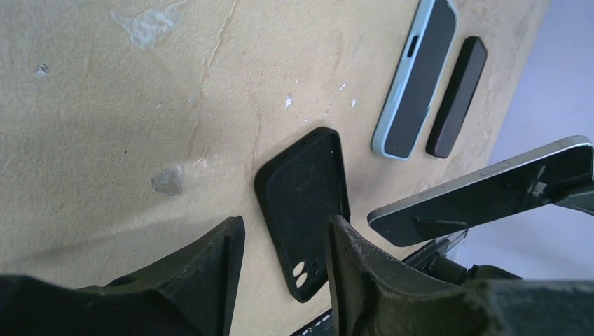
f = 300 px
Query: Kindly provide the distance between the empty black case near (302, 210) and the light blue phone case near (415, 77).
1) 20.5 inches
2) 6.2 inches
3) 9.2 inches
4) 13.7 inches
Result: 2)
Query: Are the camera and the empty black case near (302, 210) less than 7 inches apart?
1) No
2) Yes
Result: 1)
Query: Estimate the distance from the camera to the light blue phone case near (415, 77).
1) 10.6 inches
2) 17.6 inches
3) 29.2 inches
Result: 1)
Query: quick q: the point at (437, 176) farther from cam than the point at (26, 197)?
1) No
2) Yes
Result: 2)
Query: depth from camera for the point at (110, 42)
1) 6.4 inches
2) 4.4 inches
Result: 2)
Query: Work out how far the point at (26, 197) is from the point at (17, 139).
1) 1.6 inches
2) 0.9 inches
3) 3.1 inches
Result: 2)
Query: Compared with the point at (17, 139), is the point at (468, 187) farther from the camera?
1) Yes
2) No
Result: 1)
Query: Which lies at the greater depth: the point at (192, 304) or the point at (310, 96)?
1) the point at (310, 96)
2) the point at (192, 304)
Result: 1)
